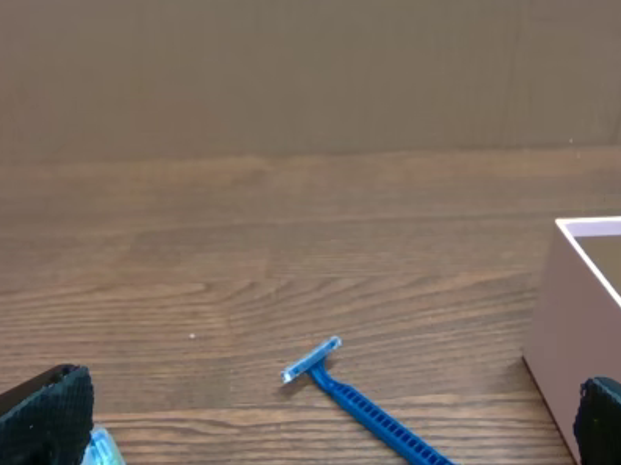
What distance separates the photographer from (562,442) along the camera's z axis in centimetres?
27.1

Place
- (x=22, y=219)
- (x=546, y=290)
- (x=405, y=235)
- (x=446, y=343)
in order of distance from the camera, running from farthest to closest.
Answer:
1. (x=22, y=219)
2. (x=405, y=235)
3. (x=446, y=343)
4. (x=546, y=290)

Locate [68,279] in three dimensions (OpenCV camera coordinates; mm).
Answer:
(-194, 37, 417)

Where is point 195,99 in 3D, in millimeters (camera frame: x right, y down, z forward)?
(-129, -150, 574)

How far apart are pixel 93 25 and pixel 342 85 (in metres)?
0.270

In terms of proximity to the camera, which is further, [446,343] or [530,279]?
[530,279]

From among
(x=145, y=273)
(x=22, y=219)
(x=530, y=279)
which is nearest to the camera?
(x=530, y=279)

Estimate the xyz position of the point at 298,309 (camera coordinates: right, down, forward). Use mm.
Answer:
(-8, 56, 374)

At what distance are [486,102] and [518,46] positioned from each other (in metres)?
0.069

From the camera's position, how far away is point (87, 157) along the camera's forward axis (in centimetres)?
61.2

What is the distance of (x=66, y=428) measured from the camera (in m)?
0.091

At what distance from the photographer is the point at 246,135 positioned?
59.8 centimetres

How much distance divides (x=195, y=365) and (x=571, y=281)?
229mm

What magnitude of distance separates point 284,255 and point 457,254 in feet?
0.475

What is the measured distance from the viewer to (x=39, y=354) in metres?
0.346

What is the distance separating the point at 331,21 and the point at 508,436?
42.9 centimetres

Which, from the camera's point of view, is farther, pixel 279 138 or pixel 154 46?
pixel 279 138

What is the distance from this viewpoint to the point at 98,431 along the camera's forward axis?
265 millimetres

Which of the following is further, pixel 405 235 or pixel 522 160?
pixel 522 160

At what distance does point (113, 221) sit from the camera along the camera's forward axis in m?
0.493

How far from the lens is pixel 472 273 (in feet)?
1.316

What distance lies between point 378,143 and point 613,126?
287 mm

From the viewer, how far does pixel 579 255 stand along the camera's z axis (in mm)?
243
